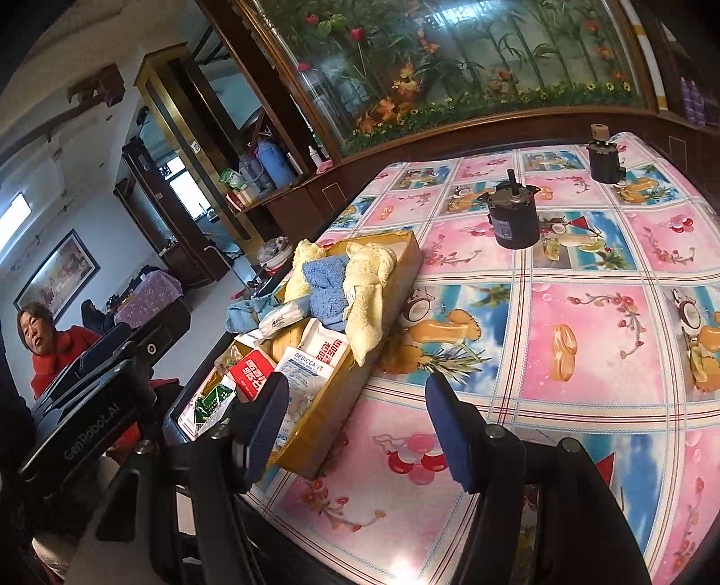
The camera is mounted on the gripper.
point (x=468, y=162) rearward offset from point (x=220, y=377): 23.7 cm
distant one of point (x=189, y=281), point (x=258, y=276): point (x=189, y=281)
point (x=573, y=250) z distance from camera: 22.9 cm
